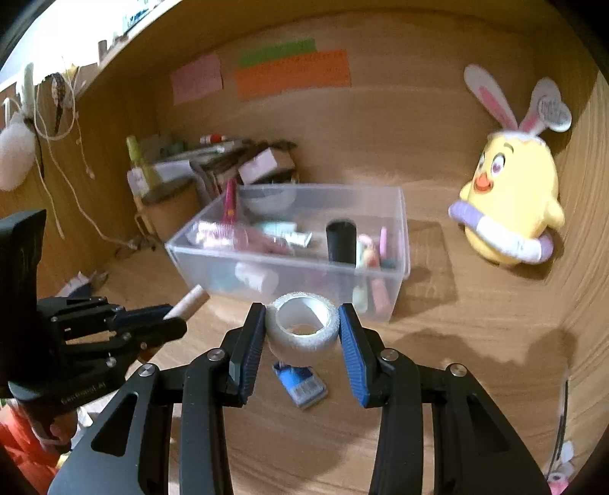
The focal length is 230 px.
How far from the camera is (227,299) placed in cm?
27.4

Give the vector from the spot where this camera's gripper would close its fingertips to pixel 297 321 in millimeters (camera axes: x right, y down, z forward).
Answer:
(-3, 3, 2)

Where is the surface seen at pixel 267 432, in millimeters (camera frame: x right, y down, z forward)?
(-27, 144, 147)

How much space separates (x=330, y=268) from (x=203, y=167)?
10.98 inches

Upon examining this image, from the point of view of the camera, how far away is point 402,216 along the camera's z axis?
0.226 m

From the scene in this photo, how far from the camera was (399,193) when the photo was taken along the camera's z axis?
274 millimetres

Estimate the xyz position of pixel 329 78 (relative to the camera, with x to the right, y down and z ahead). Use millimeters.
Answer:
(45, -274, 293)

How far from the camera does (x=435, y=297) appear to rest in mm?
227

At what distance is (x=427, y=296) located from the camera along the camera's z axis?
0.757 ft

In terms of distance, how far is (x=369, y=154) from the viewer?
35.3 cm

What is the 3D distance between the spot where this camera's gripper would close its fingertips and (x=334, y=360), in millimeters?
94

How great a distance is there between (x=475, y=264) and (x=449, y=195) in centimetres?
14.4

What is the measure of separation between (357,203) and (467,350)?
0.743 feet

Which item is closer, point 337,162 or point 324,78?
point 324,78

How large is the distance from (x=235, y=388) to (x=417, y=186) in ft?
1.294

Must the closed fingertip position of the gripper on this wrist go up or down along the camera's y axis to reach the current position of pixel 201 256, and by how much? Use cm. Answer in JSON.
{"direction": "up", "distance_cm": 3.2}

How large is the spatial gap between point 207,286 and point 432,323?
26.4cm

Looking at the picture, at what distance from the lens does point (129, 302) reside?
288 mm

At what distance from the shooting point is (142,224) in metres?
0.346

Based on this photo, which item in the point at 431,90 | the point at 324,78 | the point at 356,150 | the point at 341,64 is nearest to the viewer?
the point at 431,90

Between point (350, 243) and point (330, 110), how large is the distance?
0.845 ft

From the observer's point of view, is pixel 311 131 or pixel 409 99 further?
pixel 311 131

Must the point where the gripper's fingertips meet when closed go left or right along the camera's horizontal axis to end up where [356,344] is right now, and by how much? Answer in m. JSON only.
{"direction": "right", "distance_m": 0.020}

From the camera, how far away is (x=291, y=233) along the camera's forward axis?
0.338 m

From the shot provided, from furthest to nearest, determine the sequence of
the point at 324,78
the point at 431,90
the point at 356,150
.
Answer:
the point at 356,150, the point at 324,78, the point at 431,90

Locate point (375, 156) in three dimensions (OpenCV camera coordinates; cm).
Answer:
(12.4, -15.9, 35.1)

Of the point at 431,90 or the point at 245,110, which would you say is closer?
the point at 431,90
